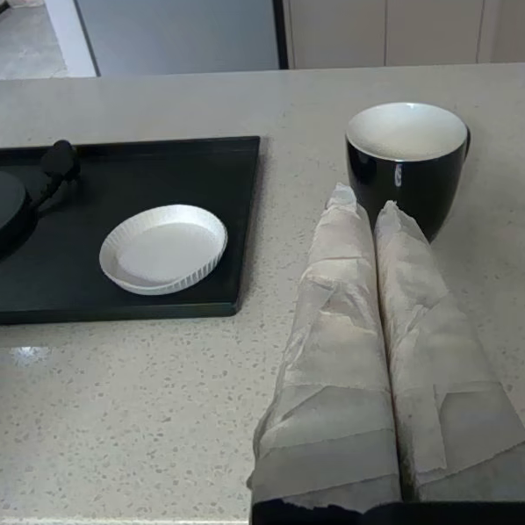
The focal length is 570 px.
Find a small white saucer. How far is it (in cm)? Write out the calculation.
Position in the image: (162, 250)
Opposite edges: (104, 272), (224, 227)
Size in the image = √((224 − 104)² + (272 − 227)²) = 128 px
Physical size ≈ 9.7 cm
Distance from the camera = focal length × physical size ÷ size in the image = 570 × 9.7 ÷ 128 = 43.2 cm
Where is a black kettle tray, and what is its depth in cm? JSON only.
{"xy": [41, 285], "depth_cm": 42.4}
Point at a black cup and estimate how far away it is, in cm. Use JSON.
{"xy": [408, 138], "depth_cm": 44.7}
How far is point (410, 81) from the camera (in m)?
0.64
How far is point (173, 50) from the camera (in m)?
1.66
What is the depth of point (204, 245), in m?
0.44
